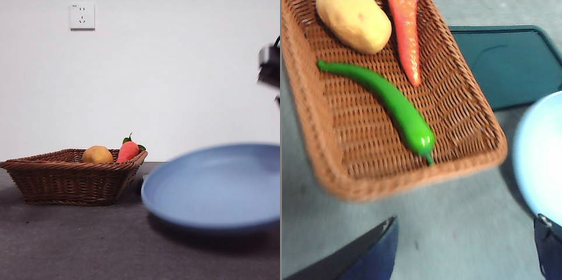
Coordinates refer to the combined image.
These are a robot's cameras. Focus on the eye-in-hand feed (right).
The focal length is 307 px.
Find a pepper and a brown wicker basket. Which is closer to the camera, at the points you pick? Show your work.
Pepper: at (389, 101), depth ≈ 33.5 cm
Brown wicker basket: at (313, 145), depth ≈ 25.6 cm
Depths: 25.6 < 33.5
Closer to the camera: brown wicker basket
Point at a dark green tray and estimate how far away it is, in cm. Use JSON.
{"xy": [517, 64], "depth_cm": 50.5}
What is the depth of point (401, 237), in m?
0.30
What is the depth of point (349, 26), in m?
0.34
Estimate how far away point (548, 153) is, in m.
0.43
